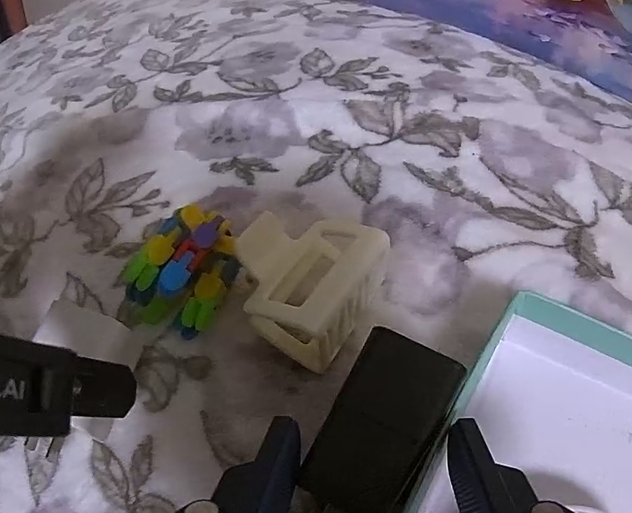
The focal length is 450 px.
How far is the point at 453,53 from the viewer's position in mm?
322

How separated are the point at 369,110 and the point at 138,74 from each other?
209 millimetres

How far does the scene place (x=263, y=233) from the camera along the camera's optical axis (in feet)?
0.542

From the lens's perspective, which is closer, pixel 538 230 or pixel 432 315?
pixel 432 315

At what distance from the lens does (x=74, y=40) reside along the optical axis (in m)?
0.423

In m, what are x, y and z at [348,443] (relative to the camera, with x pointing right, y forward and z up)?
(0.008, 0.109, -0.049)

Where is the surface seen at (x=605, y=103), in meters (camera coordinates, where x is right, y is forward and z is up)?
(0.220, 0.281, 0.129)

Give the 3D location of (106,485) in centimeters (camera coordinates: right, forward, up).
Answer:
(-7.9, 13.3, -8.0)

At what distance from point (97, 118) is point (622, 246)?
32.6cm

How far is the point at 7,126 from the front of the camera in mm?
308

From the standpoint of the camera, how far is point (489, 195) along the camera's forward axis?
212mm

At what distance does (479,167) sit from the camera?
22.7 cm

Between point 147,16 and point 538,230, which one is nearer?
point 538,230

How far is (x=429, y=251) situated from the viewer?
19.1 cm

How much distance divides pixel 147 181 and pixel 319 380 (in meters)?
0.152

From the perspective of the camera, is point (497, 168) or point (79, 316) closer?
point (79, 316)

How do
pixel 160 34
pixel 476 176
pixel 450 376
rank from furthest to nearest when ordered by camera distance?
pixel 160 34 > pixel 476 176 > pixel 450 376

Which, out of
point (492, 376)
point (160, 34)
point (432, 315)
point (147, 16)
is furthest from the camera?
point (147, 16)

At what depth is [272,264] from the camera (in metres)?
0.164

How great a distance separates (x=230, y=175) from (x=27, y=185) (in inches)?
5.71

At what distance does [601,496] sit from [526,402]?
0.047m

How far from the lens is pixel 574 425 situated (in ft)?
0.439

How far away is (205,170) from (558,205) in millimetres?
189
